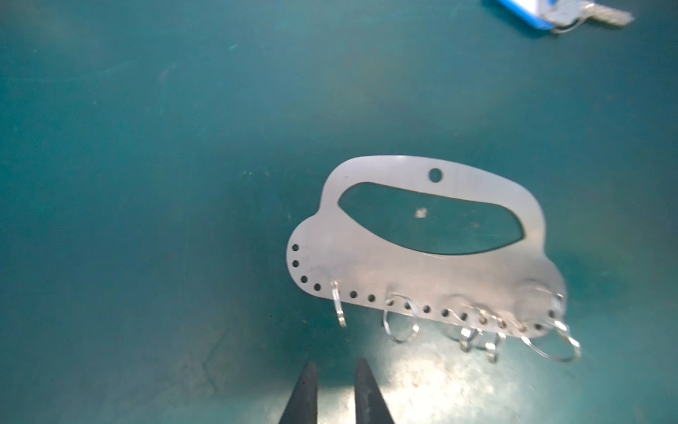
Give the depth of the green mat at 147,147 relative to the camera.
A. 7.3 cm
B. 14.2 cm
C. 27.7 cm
B
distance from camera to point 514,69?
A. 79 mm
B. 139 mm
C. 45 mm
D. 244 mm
B
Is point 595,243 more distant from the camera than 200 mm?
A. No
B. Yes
A
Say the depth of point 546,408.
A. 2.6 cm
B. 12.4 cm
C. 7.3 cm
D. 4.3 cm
B
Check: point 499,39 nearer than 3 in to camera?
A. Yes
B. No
B
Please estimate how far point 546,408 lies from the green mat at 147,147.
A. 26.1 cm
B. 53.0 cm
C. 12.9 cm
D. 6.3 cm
A
